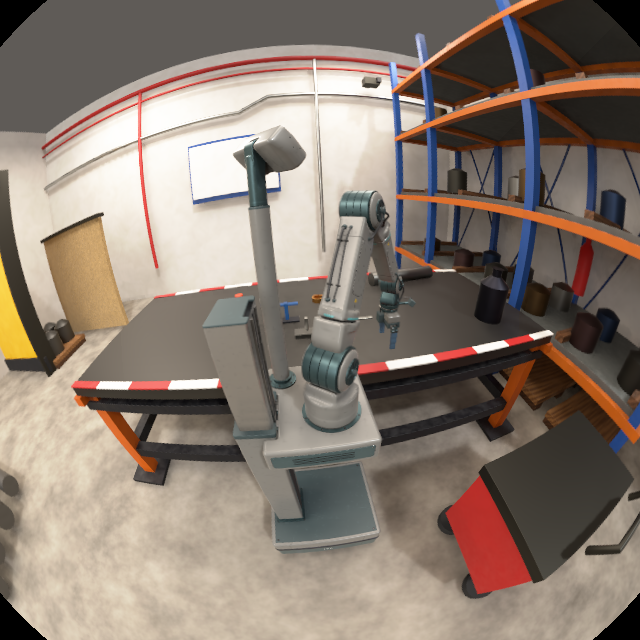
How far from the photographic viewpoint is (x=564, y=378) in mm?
1580

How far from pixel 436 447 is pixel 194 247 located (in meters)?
4.652

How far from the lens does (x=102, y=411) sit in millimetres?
965

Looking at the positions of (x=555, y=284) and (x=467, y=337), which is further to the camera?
(x=555, y=284)

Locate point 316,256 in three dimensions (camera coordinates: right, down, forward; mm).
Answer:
(-64, -1159, 4528)

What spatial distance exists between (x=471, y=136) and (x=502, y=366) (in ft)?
10.259

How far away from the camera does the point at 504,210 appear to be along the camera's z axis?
159.1 cm

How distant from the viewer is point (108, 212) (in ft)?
11.364

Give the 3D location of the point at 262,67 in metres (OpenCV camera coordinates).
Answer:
(-0.992, -4.355, 2.734)

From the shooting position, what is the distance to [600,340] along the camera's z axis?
118.0 cm

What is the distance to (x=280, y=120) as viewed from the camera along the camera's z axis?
330.3 cm

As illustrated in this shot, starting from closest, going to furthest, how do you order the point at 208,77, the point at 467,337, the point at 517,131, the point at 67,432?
the point at 467,337 < the point at 67,432 < the point at 517,131 < the point at 208,77

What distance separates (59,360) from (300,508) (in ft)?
12.837

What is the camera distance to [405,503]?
3.725 ft

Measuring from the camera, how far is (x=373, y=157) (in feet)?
12.375

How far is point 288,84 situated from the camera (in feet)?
9.757

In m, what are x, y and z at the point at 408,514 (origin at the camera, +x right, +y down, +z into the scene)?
(0.497, 1.092, 1.069)

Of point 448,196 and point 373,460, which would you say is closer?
point 373,460

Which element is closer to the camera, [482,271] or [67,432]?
[67,432]

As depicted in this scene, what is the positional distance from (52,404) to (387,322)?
358.0cm

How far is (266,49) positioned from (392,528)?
6.215m

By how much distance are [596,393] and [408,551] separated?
4.858 ft

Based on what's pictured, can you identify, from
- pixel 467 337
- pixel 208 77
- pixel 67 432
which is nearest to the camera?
pixel 467 337
